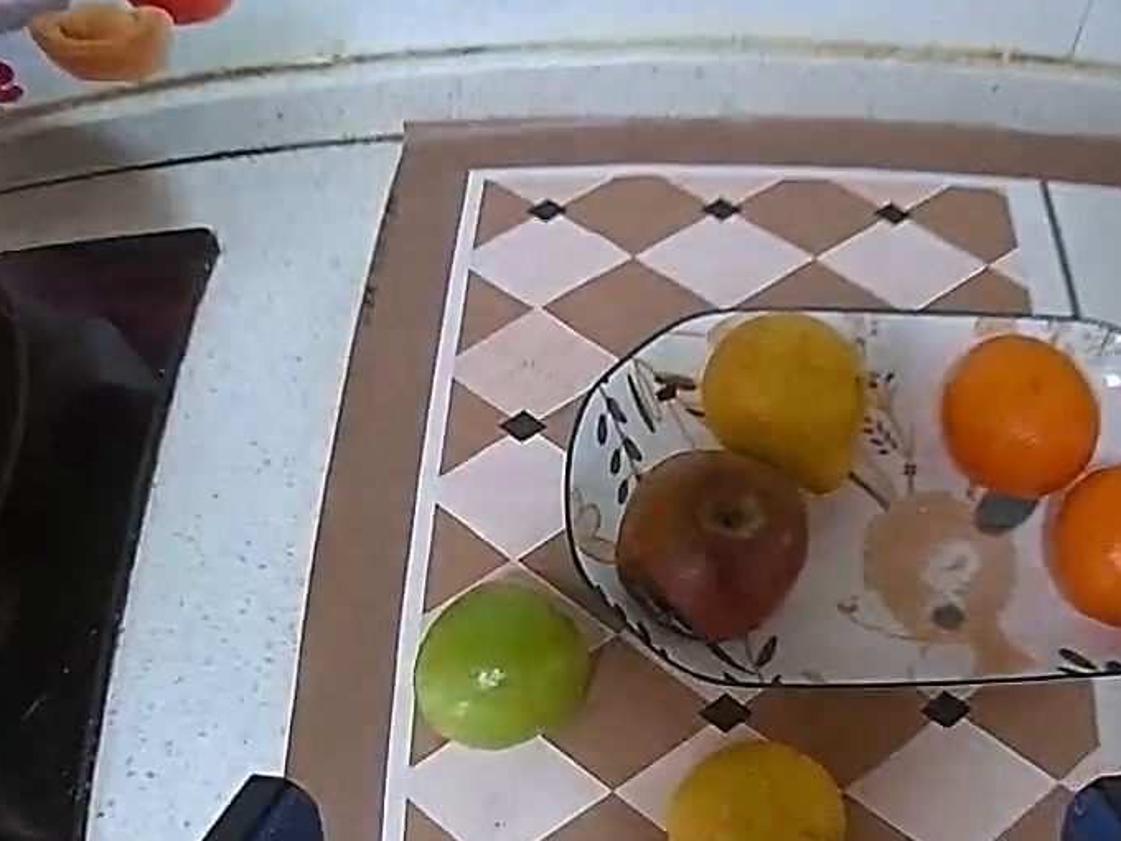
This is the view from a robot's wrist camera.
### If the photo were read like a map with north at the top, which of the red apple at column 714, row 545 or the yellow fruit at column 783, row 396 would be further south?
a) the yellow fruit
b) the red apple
b) the red apple

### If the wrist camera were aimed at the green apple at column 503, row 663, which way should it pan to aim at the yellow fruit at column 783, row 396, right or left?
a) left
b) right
b) right

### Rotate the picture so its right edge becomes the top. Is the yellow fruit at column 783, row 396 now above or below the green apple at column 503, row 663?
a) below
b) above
b) above

